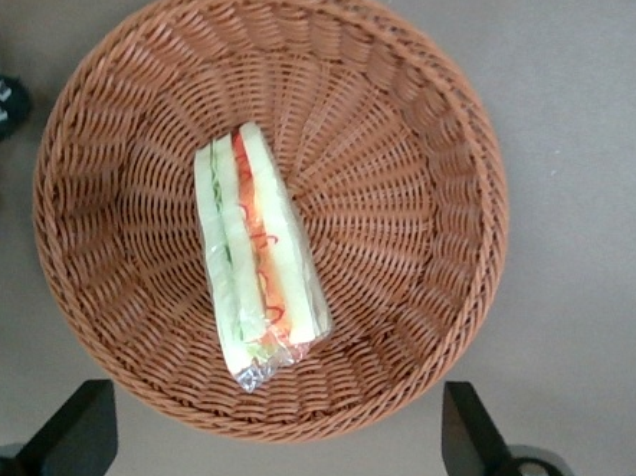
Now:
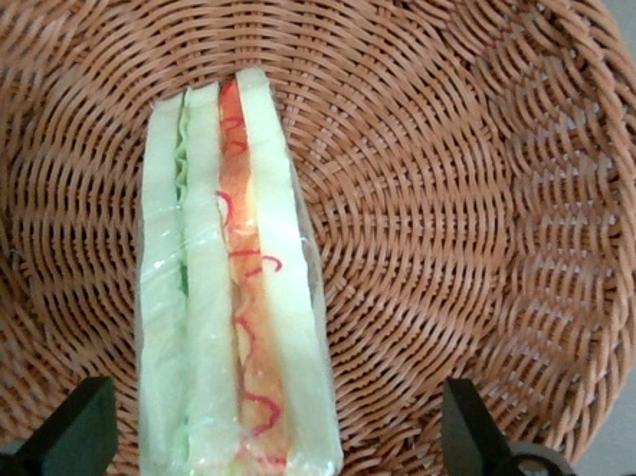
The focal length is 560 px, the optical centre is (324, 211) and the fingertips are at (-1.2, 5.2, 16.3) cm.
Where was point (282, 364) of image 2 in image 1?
[282, 289]
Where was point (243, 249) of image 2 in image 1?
[257, 234]
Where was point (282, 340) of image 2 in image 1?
[281, 277]
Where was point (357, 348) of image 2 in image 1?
[345, 280]
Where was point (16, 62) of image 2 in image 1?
[111, 140]
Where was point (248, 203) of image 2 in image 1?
[255, 208]
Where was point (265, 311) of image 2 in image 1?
[271, 264]
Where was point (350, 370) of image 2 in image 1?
[343, 294]
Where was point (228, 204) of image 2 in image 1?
[245, 210]
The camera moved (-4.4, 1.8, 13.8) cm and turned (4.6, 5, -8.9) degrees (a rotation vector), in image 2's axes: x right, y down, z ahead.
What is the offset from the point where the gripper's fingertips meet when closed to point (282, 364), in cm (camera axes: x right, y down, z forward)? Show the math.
Match in image 1: (282, 289)
Lens distortion: small
With the camera's turn undone = (282, 289) rotated by (-4.6, -5, 8.9) degrees = (216, 325)
Disparity in x = 216 - 282 = -66 px
Pixels from centre = 216 - 324 = -108 px
Depth = (focal length × move right - pixels from centre × move ahead) / disparity = (560 × (-4.4) - (-108) × 13.8) / (-66) = (-2464 - (-1490.4)) / (-66) = -973.6 / (-66) = 14.8 cm
Right of the camera = (x - centre x) × depth / focal length = (282 - 324) × 14.8 / 560 = -1.1 cm
Down from the camera = (y - centre y) × depth / focal length = (364 - 211) × 14.8 / 560 = 4.0 cm
From the fingertips = (right, down, depth) - fingertips = (-1.1, 4.0, 14.8) - (-1.2, 5.2, 16.3) = (0.1, -1.2, -1.5) cm
Would closing now pinch that exact spot? maybe
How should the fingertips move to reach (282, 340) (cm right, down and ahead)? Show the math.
Match in image 1: (281, 277)
Lens distortion: small
With the camera's turn undone = (281, 277) rotated by (-4.6, -5, 8.9) degrees = (217, 312)
Disparity in x = 217 - 282 = -65 px
Pixels from centre = 217 - 324 = -107 px
Depth = (focal length × move right - pixels from centre × move ahead) / disparity = (560 × (-4.4) - (-107) × 13.8) / (-65) = (-2464 - (-1476.6)) / (-65) = -987.4 / (-65) = 15.2 cm
Right of the camera = (x - centre x) × depth / focal length = (282 - 324) × 15.2 / 560 = -1.1 cm
Down from the camera = (y - centre y) × depth / focal length = (340 - 211) × 15.2 / 560 = 3.5 cm
From the fingertips = (right, down, depth) - fingertips = (-1.1, 3.5, 15.2) - (-1.2, 5.2, 16.3) = (0.1, -1.7, -1.1) cm
Would closing now pinch that exact spot? no
